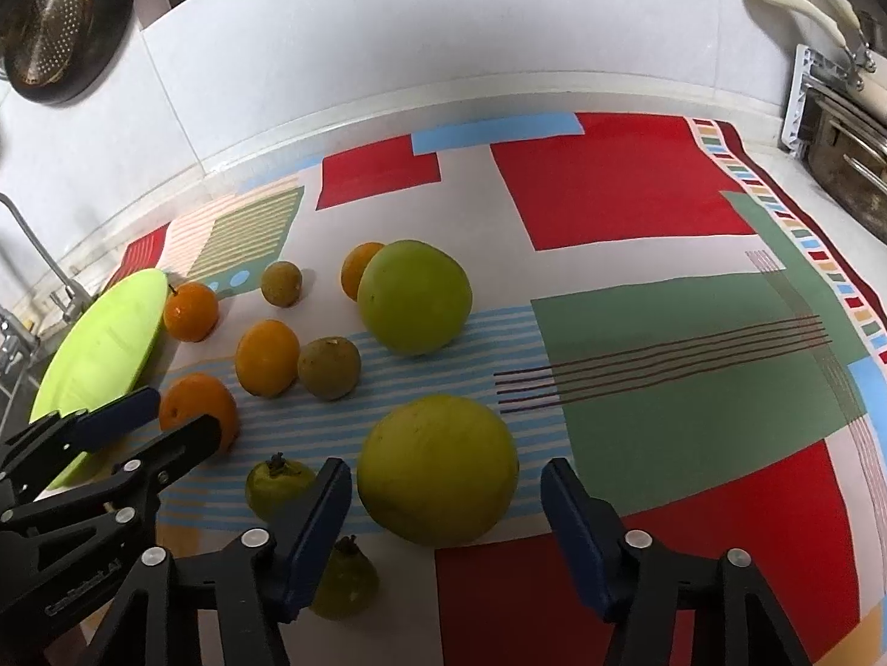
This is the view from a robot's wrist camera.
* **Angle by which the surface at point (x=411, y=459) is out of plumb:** 75°
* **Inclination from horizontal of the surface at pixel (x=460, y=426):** 20°
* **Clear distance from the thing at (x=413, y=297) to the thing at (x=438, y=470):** 0.041 metres
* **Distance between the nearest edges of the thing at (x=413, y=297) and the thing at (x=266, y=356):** 0.036 metres
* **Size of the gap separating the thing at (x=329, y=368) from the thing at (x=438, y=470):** 0.048 metres
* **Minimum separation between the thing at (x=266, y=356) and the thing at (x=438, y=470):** 0.071 metres
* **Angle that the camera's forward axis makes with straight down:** 40°
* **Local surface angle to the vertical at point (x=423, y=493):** 55°
